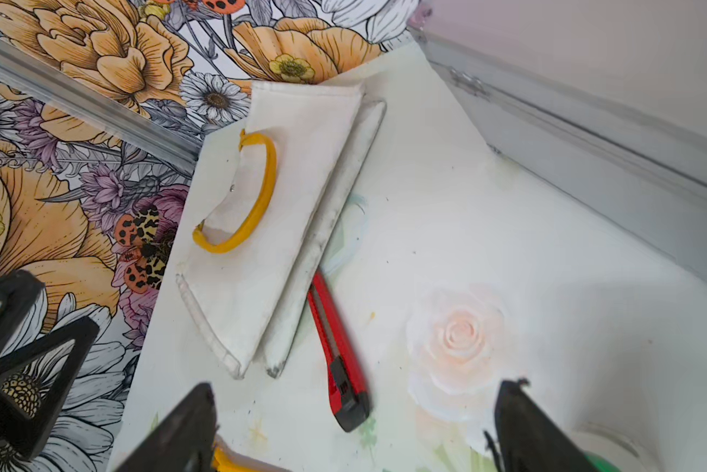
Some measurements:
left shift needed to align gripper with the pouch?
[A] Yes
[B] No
[A] Yes

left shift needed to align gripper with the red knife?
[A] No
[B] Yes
[B] Yes

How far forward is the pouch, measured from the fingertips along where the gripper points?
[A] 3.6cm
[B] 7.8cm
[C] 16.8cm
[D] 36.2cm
[D] 36.2cm

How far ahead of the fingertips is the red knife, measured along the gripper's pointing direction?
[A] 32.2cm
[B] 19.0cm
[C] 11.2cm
[B] 19.0cm

